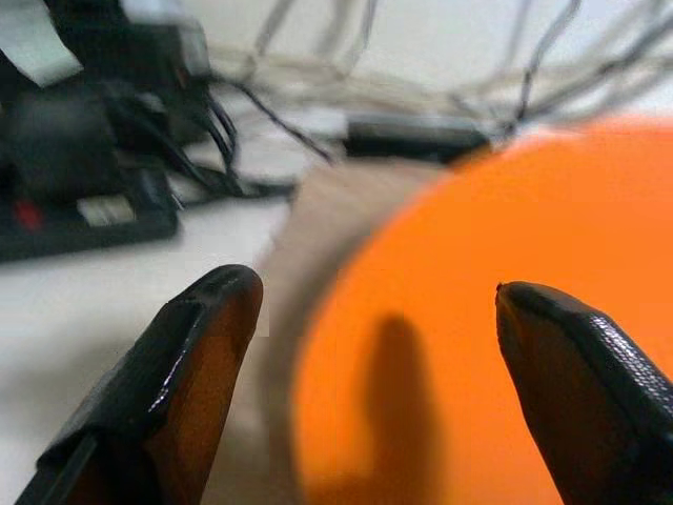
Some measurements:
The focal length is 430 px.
What's the distance from my viewpoint to point [128, 372] in inches?
Answer: 2.5 in
At what distance from the camera does point [477, 118] appear in inches?
Answer: 16.9 in
Camera-to-point [562, 381] range in inches?
Answer: 2.9 in
How much is the distance from point [562, 381] to point [257, 83] in inches?
Answer: 17.6 in
Say the depth of point [355, 179]. In inches, please.
Answer: 13.6 in
Of point [634, 348] and point [257, 83], which lies nearer to the camera?
Answer: point [634, 348]
